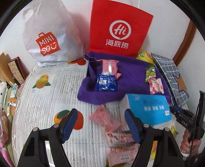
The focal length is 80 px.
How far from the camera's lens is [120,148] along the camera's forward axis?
0.15m

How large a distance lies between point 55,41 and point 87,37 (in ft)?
0.56

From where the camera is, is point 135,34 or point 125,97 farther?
point 135,34

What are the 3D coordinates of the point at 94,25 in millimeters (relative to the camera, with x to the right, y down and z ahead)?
(-26, -229, 213)

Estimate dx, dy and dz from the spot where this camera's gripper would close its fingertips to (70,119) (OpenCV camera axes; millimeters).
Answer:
(-36, 0, -48)

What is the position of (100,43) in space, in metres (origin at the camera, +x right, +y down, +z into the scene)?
(-0.004, -0.186, 0.281)

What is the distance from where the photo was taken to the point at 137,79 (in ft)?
0.97

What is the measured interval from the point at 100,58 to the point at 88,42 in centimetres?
11.2

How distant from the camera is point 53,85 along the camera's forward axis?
0.768 feet

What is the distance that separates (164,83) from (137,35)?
0.23m

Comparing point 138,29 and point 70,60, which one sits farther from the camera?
point 70,60

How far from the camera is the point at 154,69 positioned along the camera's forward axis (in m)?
0.27

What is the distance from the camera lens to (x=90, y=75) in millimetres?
249

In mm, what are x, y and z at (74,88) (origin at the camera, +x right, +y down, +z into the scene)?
(-85, -4, 241)

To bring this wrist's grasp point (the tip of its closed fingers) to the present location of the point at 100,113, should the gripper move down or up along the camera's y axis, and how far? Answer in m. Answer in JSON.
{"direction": "down", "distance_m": 0.024}

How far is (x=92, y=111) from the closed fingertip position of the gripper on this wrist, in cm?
8.3

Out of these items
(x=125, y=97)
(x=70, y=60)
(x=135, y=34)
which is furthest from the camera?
(x=70, y=60)

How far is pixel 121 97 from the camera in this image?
0.21 m

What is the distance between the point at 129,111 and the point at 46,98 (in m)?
0.24

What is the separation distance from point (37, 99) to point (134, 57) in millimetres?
436

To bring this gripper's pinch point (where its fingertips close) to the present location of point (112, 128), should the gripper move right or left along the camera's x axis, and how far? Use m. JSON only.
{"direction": "right", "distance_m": 0.026}

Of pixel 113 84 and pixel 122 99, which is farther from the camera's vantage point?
pixel 113 84

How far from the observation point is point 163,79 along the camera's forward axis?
27.9cm

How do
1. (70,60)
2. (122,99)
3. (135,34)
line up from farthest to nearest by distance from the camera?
1. (70,60)
2. (135,34)
3. (122,99)

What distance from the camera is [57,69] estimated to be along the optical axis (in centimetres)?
27.7

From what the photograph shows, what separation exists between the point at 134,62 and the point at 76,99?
30.4 centimetres

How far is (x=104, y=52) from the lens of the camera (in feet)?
1.04
